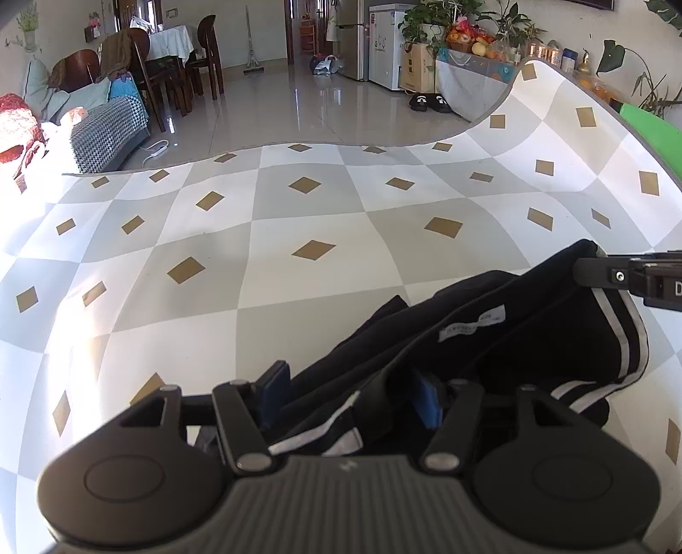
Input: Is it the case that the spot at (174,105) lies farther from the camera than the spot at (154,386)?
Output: Yes.
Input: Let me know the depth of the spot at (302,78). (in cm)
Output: 273.2cm.
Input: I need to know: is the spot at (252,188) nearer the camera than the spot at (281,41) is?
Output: Yes.
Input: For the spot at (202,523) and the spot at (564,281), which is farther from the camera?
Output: The spot at (564,281).
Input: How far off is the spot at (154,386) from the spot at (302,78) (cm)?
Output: 341.4cm.
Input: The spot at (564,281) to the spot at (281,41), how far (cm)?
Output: 493.3cm.
